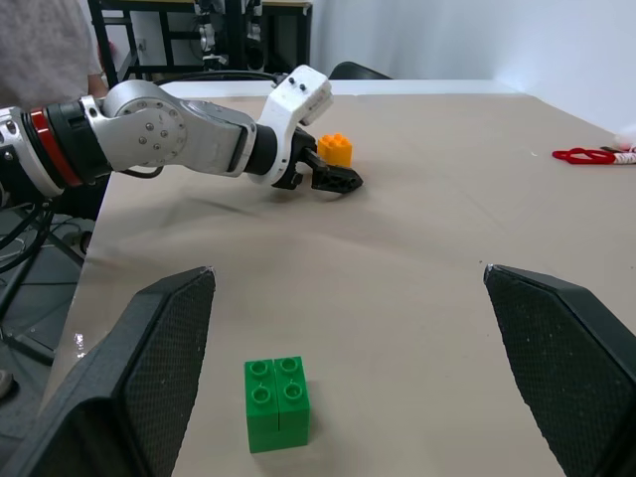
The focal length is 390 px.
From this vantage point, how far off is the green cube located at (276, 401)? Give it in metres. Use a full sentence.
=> From the look of it, the green cube located at (276, 401) is 0.188 m from the camera.
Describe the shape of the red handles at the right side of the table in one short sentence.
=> The red handles are rounded loops.
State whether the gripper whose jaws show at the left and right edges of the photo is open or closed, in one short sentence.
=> The gripper is open, with its two jaws spread wide apart.
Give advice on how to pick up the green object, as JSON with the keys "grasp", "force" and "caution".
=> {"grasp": "close the jaws on two opposite flat sides", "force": "gentle but firm", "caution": "keep it upright and avoid pulling apart any joined pieces"}
